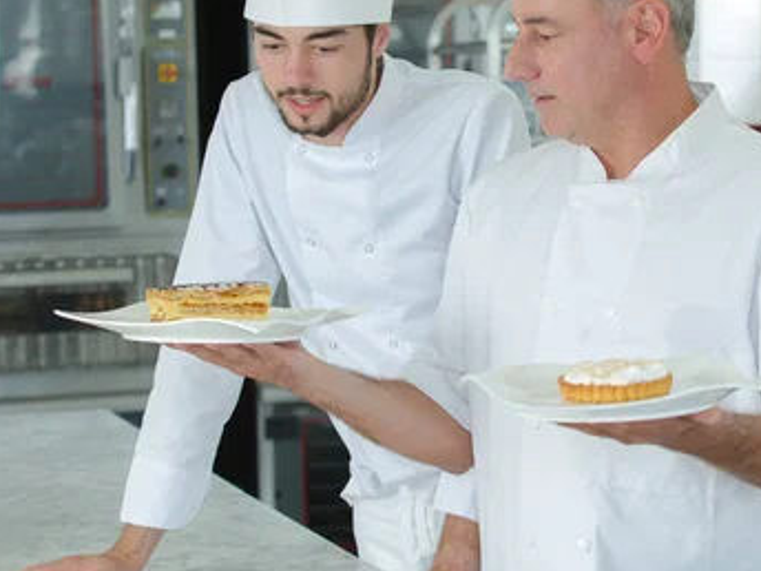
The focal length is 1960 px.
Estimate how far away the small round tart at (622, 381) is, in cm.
175.6
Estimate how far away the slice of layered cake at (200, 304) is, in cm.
207.2
